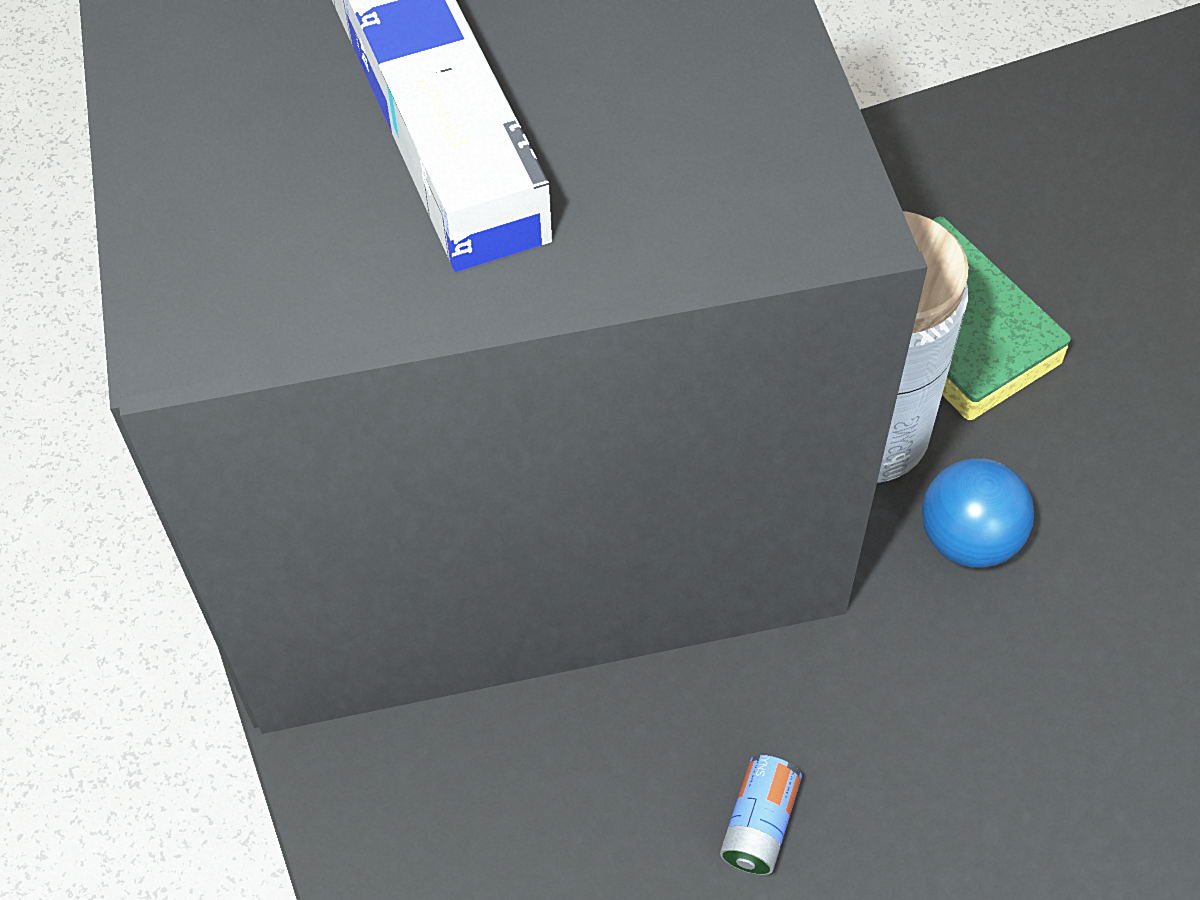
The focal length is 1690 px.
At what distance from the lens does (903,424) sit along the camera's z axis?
34.31 inches

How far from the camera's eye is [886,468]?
2.970 ft

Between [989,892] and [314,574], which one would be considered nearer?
[314,574]

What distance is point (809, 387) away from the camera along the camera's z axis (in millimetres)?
693

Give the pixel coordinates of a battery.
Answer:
(761, 815)

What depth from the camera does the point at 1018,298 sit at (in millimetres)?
961

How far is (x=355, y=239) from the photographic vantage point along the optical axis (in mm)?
654

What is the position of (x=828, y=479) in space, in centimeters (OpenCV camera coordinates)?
(10.2, 1.3, 76.0)

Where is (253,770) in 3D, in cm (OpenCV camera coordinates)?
(-30.2, 28.0, 147.8)

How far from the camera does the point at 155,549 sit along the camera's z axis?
5.250 feet

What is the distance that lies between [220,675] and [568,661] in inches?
29.69

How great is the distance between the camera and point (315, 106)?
69.2cm

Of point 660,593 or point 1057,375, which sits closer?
point 660,593

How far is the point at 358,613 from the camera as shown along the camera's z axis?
2.518ft

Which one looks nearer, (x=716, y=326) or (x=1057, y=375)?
(x=716, y=326)

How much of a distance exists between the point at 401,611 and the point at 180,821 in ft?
2.527

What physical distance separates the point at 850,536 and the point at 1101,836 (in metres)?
0.188

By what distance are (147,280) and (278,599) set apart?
165 mm
